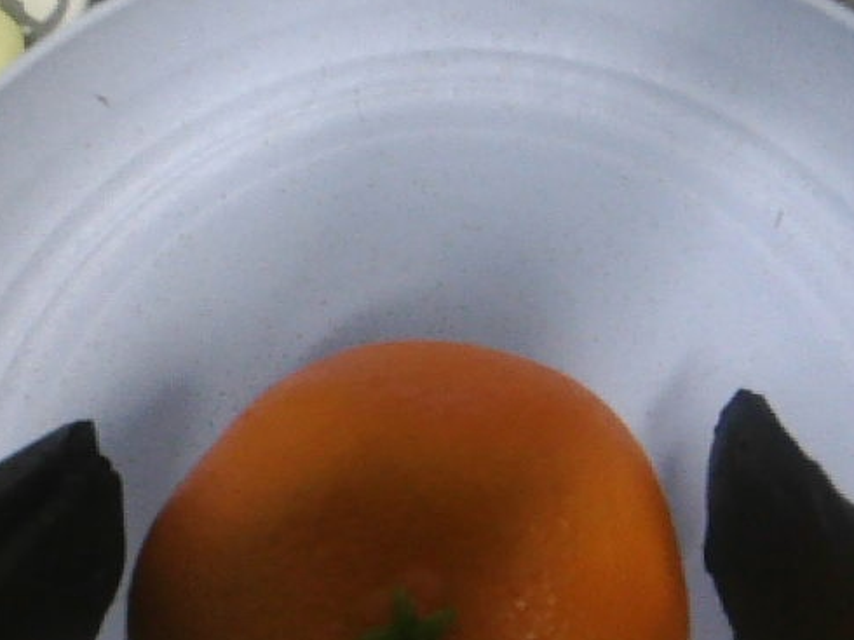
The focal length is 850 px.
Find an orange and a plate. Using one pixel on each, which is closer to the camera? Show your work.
Orange: pixel (413, 564), depth ≈ 9.2 cm
Plate: pixel (612, 154), depth ≈ 17.6 cm
Depths: 9.2 < 17.6
Answer: orange
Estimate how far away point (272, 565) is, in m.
0.094
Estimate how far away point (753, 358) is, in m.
0.163
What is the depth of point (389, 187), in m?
0.175
